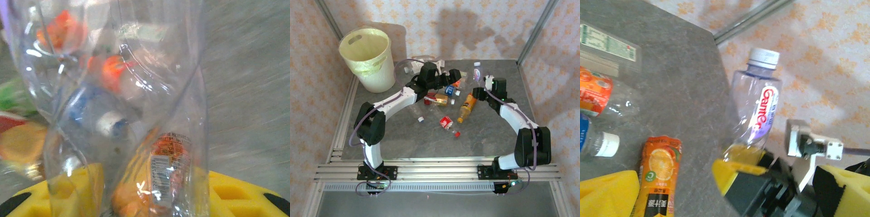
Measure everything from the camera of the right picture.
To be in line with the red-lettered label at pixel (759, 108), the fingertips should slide 0.036m right.
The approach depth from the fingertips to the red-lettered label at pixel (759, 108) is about 0.103m.
